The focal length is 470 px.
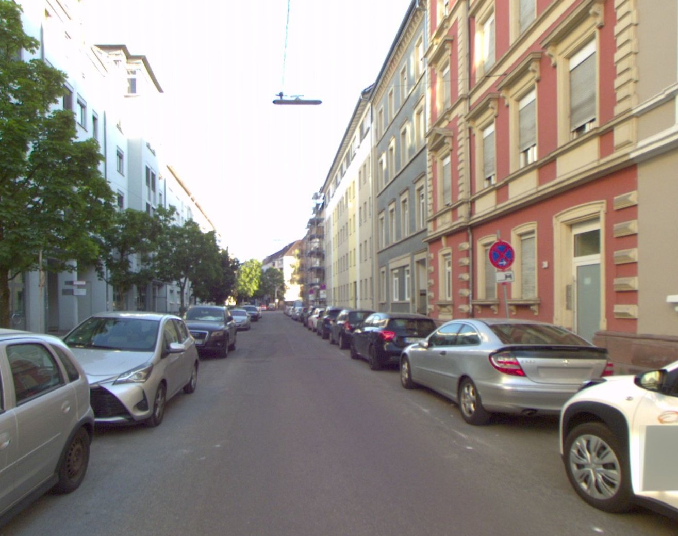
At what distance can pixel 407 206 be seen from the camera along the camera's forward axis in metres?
25.1

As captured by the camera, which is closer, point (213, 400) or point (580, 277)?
point (213, 400)

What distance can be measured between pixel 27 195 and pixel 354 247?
99.3ft

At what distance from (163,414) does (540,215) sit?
10471 mm

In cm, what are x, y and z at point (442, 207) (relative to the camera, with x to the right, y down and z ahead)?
(394, -230, 1933)

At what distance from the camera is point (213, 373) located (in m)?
11.7

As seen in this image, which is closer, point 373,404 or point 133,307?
point 373,404

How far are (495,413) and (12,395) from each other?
503cm

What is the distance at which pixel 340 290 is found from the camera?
4790 centimetres

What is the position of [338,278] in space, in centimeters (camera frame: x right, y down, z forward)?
(-35, 124, 4891)

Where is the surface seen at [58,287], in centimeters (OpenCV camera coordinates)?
(-1447, 97, 2270)

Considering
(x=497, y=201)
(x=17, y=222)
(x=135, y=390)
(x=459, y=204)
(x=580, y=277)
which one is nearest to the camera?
(x=135, y=390)

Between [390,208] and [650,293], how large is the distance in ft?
63.5

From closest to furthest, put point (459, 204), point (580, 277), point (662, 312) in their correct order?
point (662, 312) → point (580, 277) → point (459, 204)

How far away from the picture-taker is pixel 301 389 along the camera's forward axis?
9169mm

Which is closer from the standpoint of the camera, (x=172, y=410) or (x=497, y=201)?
(x=172, y=410)

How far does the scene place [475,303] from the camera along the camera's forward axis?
16.5 meters

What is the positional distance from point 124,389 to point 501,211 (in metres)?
11.9

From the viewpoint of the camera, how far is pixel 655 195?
916cm

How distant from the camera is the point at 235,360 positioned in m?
14.5

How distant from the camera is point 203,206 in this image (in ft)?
205

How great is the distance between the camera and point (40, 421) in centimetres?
323

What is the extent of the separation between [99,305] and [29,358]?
2623 centimetres
